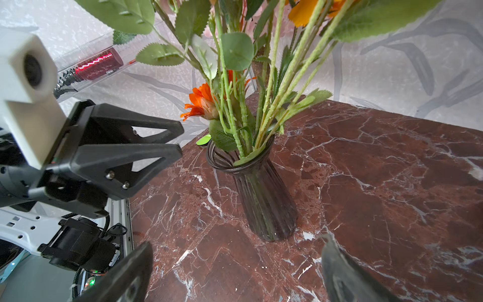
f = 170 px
Prompt: The distance from the gripper fingertips to the vase at (x=265, y=198) is what?
Response: 16.8 cm

